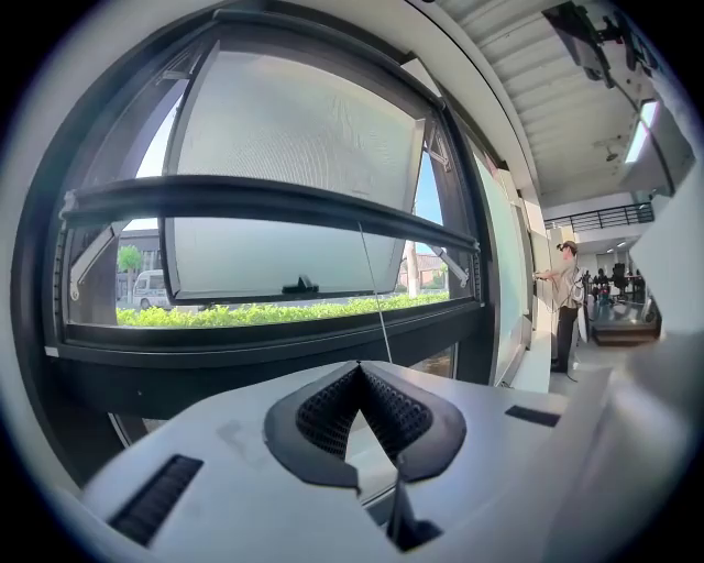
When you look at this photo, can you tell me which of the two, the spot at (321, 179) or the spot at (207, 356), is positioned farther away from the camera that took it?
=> That would be the spot at (321, 179).
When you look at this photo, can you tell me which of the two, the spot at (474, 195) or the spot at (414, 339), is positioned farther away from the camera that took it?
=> That would be the spot at (474, 195).
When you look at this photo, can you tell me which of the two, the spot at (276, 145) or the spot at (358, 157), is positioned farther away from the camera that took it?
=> That would be the spot at (358, 157).
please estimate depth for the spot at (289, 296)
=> 50.3 cm from the camera.
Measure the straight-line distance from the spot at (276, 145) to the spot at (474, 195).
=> I get 60.0 cm.
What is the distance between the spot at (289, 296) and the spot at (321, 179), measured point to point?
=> approx 37.5 cm
